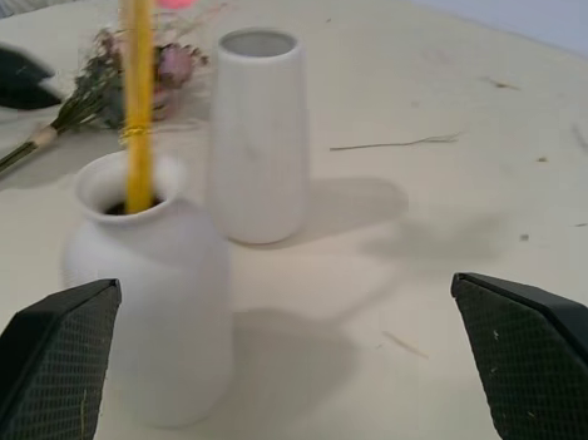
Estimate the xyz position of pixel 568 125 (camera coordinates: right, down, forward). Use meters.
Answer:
(0.264, -0.090, 0.507)

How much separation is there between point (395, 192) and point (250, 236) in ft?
0.43

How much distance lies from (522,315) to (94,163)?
176 mm

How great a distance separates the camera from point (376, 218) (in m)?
0.39

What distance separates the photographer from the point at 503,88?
56.7cm

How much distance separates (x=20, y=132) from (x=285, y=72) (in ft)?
1.01

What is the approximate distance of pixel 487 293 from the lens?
9.2cm

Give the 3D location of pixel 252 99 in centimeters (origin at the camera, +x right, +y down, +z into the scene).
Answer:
(-2.5, -7.0, 29.5)

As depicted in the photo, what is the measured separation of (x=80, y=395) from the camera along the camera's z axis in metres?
0.07

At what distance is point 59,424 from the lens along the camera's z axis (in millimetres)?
66

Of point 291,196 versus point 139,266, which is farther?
point 291,196

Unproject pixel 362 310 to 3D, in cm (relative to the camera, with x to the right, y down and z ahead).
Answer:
(4.3, 5.7, 31.7)

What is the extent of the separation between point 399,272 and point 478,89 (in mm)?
308

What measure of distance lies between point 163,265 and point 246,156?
13.7 centimetres

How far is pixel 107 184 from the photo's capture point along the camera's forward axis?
0.673 feet

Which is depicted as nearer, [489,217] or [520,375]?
[520,375]

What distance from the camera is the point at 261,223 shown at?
0.34 m

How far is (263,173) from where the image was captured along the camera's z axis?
319mm

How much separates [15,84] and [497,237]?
0.40 metres

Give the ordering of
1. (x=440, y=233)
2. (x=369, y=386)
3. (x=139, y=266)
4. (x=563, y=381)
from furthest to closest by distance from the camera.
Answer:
(x=440, y=233), (x=369, y=386), (x=139, y=266), (x=563, y=381)

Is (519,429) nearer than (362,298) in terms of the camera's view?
Yes

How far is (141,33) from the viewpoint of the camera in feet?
0.63

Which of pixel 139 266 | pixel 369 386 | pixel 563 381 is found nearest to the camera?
pixel 563 381
